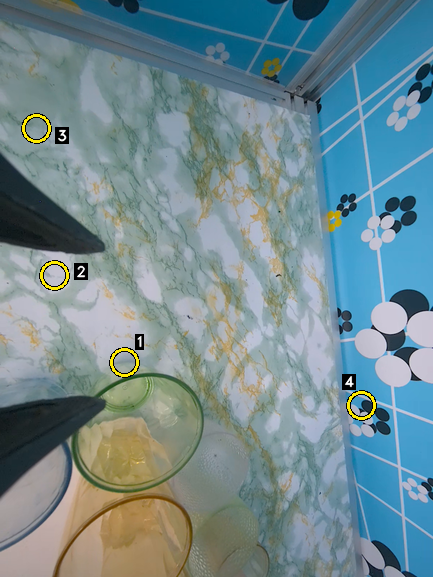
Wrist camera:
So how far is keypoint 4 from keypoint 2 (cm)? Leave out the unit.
52.3
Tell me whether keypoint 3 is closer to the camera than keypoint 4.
yes
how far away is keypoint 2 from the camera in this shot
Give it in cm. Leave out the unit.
27.8
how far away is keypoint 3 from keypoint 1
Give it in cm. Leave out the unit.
26.8
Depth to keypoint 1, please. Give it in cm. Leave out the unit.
29.3
